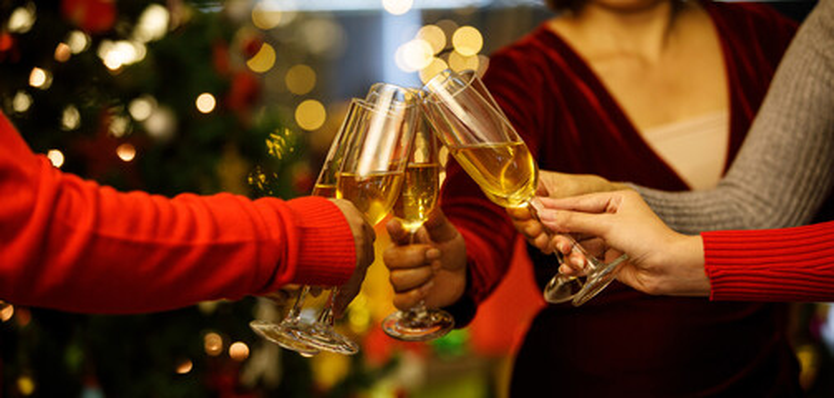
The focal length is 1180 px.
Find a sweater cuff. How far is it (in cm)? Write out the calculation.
Position in the image: (322, 242)
Endpoints: (314, 196), (330, 284)
Size in the image = √((330 - 314)² + (284 - 196)²) = 89 px
Actual size ≈ 7.5 cm
Depth = focal length · actual size / size in the image = 1180 · 7.5 / 89 = 99.4 cm
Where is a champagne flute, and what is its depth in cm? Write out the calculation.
Position in the image: (325, 319)
Endpoints: (302, 352), (352, 103)
Size in the image = √((352 - 302)² + (352 - 103)²) = 254 px
Actual size ≈ 22.0 cm
Depth = focal length · actual size / size in the image = 1180 · 22.0 / 254 = 102.2 cm
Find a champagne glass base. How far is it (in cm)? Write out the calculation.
Position in the image: (418, 325)
Endpoints: (383, 327), (453, 322)
Size in the image = √((453 - 383)² + (327 - 322)²) = 70 px
Actual size ≈ 6.6 cm
Depth = focal length · actual size / size in the image = 1180 · 6.6 / 70 = 111.3 cm
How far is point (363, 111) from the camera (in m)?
1.020
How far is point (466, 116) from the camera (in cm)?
101.4
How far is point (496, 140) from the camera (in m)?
1.015
